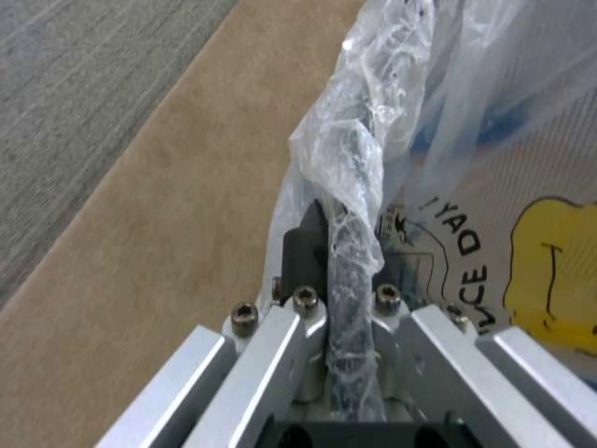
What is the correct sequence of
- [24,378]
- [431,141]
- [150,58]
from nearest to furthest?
[431,141] < [24,378] < [150,58]

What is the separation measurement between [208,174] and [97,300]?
0.230m

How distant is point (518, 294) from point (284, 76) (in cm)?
61.2

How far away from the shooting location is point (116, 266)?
444 millimetres

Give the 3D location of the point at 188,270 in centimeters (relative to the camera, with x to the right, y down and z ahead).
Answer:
(-17.5, 5.4, 47.6)

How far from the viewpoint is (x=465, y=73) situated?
18.7 centimetres

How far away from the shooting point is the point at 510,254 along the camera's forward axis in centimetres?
21.7

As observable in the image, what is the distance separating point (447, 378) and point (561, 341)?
0.600 feet

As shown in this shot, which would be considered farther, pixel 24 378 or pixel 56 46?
pixel 56 46

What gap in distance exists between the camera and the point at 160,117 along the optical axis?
0.565 metres

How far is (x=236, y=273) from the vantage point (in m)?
0.499

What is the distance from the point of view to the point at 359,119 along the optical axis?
4.56 inches

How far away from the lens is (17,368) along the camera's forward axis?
365 mm

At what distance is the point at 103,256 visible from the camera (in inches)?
17.46

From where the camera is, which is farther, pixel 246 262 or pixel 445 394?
pixel 246 262

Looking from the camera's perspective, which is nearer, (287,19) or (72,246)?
(72,246)

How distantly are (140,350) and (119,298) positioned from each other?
0.066 meters

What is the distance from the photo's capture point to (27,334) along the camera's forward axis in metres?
0.380

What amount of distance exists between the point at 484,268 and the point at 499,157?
6.6 cm

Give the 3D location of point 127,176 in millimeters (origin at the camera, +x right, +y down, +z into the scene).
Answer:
(-287, -60, 502)

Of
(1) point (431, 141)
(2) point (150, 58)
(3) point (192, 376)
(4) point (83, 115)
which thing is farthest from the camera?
(2) point (150, 58)

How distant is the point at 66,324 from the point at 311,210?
0.427 metres

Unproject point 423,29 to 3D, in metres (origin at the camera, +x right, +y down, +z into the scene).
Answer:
(0.051, -0.060, 0.124)
